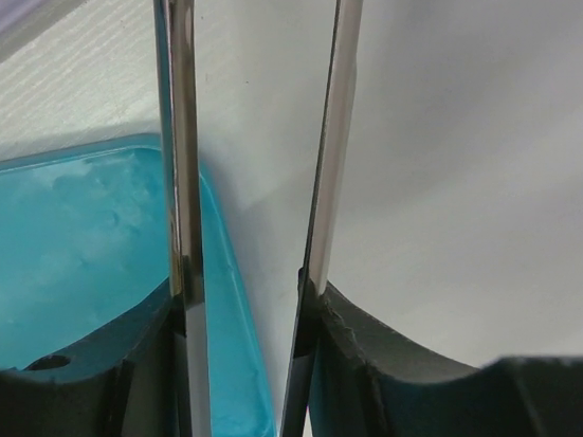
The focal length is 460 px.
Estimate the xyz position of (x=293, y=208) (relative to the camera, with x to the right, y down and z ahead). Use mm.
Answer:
(0, -4, 178)

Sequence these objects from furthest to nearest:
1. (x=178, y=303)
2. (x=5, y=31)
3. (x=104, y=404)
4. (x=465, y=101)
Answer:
(x=465, y=101) → (x=5, y=31) → (x=178, y=303) → (x=104, y=404)

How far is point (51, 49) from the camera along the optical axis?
13.7cm

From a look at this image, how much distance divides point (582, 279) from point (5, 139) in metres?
0.24

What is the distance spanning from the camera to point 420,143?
0.17 meters

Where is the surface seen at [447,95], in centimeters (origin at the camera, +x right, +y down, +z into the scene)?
(5.3, -4.2, 16.2)

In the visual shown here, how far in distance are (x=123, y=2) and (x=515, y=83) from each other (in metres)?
0.13

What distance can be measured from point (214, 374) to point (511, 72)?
17.6cm

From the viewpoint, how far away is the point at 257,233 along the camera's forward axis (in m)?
0.18

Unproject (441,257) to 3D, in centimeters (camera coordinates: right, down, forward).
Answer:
(6.3, 1.7, 19.9)

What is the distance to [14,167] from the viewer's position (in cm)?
15.3

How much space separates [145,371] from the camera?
7.2cm

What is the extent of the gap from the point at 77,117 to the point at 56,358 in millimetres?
102

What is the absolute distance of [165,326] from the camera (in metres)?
0.09

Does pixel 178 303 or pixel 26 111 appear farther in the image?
pixel 26 111

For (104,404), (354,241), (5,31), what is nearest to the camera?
(104,404)

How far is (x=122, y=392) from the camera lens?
59 mm

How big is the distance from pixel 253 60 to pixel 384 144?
56mm

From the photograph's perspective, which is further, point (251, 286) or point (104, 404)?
point (251, 286)

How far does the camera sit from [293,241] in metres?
0.19

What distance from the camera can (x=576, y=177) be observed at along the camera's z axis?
0.19 meters

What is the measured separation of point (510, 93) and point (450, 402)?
0.15 m

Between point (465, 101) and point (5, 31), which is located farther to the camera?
point (465, 101)
